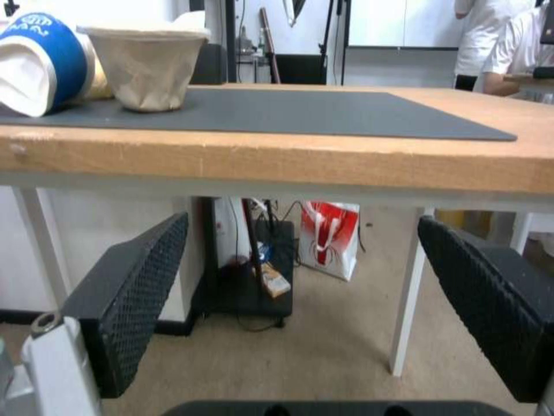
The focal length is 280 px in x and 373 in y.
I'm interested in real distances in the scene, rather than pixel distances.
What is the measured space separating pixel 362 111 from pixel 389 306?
107.7 centimetres

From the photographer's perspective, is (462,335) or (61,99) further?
(462,335)

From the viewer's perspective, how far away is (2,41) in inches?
10.08

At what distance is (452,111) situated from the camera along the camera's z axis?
0.343 m

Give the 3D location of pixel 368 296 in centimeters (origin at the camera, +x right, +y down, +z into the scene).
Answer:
(42.3, 30.1, 131.0)

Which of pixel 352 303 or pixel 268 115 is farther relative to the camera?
pixel 352 303

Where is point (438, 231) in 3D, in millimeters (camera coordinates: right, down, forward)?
(61, 6, 106)

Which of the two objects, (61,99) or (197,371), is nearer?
(61,99)

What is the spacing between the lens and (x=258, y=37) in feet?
8.354

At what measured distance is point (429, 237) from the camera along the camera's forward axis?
0.112 metres

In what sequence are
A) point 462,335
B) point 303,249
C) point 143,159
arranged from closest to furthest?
point 143,159, point 462,335, point 303,249

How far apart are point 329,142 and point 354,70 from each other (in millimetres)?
2753

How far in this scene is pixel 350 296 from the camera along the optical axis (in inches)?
51.45

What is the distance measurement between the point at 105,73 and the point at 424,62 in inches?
116.27

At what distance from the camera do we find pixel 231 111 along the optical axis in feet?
1.118

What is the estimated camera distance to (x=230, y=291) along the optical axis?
1188mm

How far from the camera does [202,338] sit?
108.8 cm

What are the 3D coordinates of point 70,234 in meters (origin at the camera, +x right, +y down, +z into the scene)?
(-0.749, 0.066, 0.997)

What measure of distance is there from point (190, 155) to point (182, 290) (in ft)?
3.104

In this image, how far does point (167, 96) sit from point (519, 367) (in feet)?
1.042

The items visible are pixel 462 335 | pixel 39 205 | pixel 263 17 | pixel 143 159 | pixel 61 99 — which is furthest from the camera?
pixel 263 17

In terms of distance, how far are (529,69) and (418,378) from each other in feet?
4.528

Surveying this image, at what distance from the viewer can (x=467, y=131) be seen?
0.239 metres
